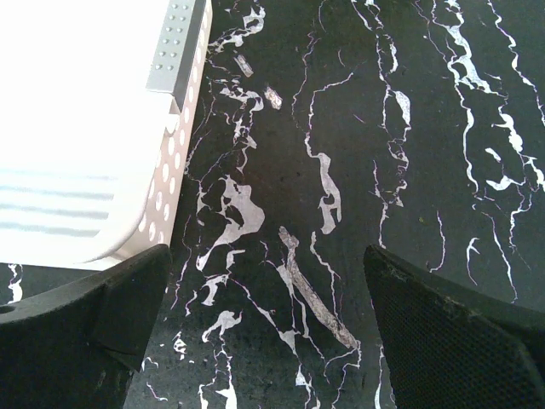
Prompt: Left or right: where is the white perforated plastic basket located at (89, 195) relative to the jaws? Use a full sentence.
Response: Horizontally, the white perforated plastic basket located at (89, 195) is offset from the gripper to the left.

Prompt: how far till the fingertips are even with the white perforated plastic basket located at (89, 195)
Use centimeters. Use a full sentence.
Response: Moving straight along its axis, the tool tip reaches the level of the white perforated plastic basket located at (89, 195) after 5.0 cm.

